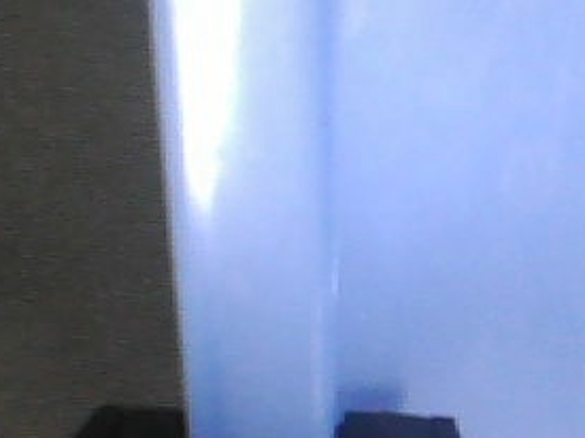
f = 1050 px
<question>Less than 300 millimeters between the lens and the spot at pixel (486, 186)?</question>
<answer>yes</answer>
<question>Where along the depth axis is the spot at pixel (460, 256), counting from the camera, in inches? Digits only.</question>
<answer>5.6</answer>
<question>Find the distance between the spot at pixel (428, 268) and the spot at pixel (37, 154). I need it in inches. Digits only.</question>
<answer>6.7</answer>
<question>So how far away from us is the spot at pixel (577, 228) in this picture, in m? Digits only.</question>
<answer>0.141</answer>
